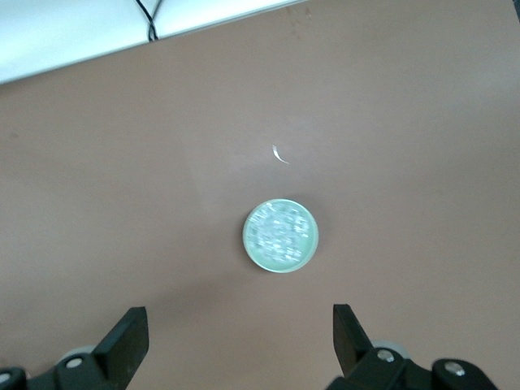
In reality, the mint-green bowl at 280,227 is 5.5 in wide.
